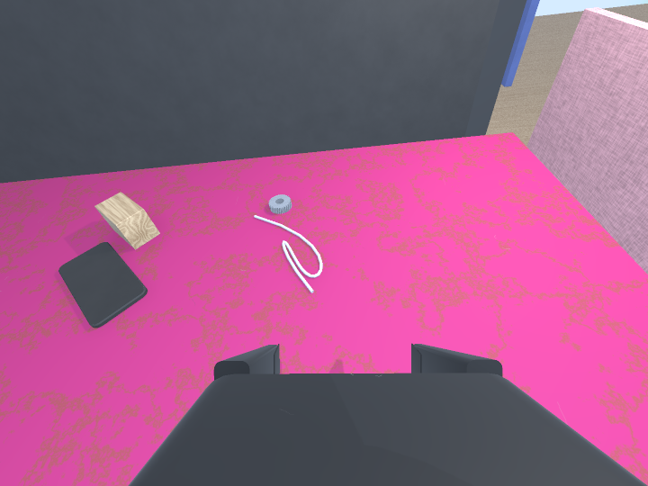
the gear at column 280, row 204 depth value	20.7 inches
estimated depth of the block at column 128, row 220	18.6 inches
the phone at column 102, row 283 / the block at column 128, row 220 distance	3.9 inches
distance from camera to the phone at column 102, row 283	17.6 inches
